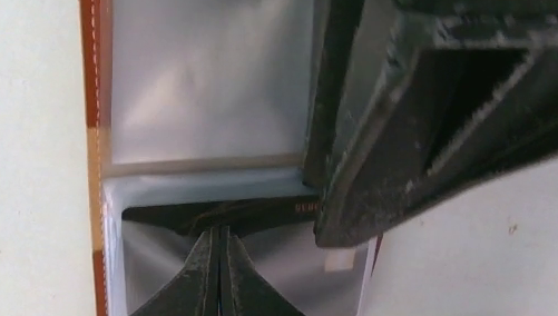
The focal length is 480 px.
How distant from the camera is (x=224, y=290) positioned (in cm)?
9.3

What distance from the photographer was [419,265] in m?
0.20

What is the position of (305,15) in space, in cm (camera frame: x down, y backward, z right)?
(-4.2, -14.6, 0.7)

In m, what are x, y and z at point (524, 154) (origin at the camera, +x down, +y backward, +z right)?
(-0.001, -0.117, 0.056)

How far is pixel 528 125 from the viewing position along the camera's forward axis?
11.2 centimetres

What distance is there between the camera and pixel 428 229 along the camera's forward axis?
19.7 centimetres

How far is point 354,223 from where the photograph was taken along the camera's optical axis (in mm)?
134

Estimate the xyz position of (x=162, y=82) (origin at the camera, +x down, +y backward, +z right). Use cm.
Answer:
(-2.1, -13.6, -3.4)

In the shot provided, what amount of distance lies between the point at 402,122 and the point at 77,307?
4.90 inches

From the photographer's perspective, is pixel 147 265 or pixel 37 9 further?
pixel 147 265

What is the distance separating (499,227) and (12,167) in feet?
0.62

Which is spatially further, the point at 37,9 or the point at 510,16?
the point at 37,9

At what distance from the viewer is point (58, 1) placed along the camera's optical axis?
0.12 metres

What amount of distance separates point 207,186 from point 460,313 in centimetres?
14.3

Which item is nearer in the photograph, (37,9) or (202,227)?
(37,9)

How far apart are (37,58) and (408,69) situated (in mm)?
97

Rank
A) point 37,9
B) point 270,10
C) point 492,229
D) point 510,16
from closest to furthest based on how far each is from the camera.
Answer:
point 510,16 → point 37,9 → point 270,10 → point 492,229

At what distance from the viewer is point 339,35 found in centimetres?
12.9

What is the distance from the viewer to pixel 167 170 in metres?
0.15

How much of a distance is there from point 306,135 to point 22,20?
87 millimetres

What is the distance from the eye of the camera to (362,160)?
11.3cm

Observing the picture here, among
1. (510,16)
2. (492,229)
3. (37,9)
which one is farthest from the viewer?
(492,229)

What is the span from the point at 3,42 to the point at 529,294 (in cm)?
24.1
